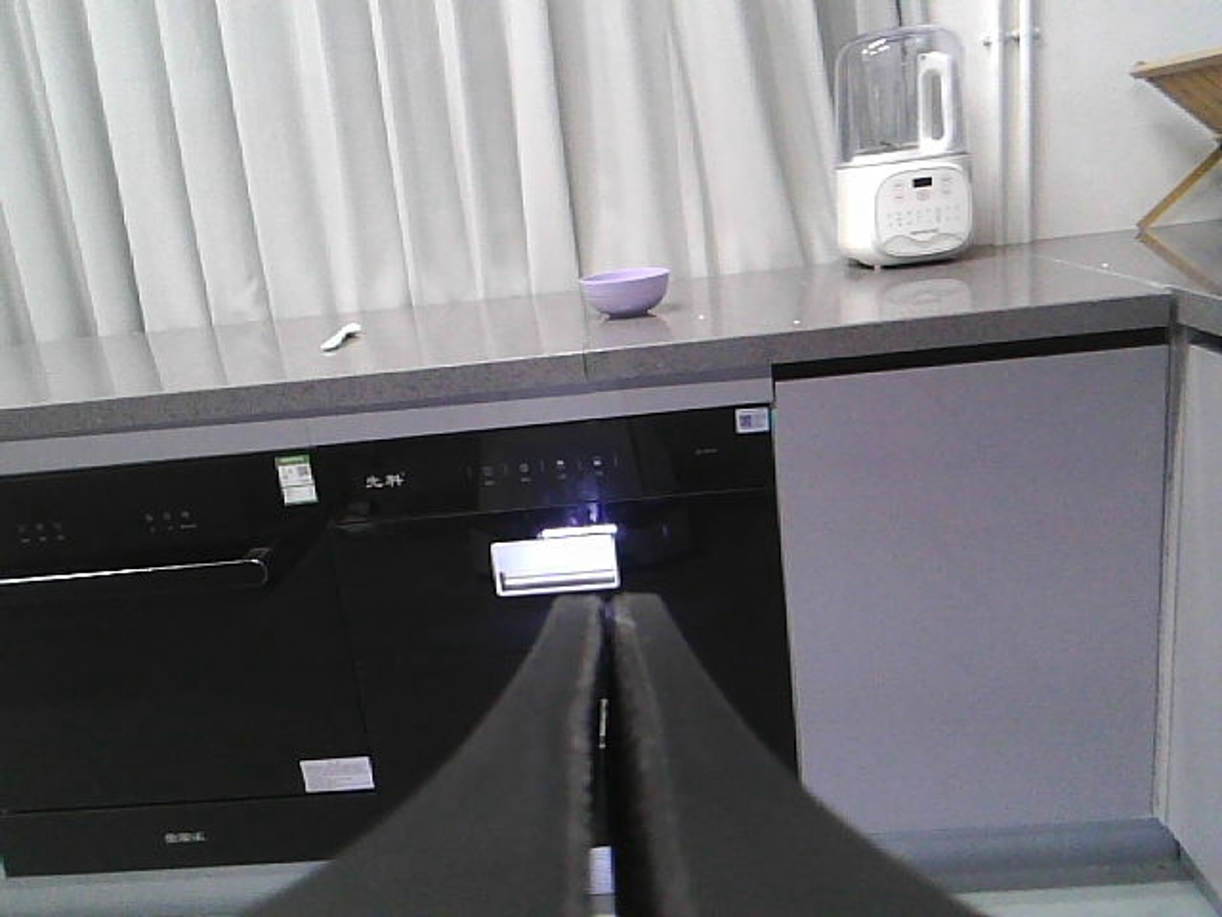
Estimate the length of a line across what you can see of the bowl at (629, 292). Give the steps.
Actual size ≈ 11.4 cm
Opposite edges: (585, 299), (664, 287)
Apparent size = √((664 - 585)² + (299 - 287)²) = 80 px
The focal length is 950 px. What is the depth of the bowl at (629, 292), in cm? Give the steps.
Depth = focal length · actual size / apparent size = 950 · 11.4 / 80 = 135.4 cm
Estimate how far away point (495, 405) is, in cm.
118.3
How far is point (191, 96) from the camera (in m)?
1.717
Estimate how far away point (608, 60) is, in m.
1.668
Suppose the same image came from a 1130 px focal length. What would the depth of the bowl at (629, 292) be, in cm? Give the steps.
Depth = focal length · actual size / apparent size = 1130 · 11.4 / 80 = 161.0 cm
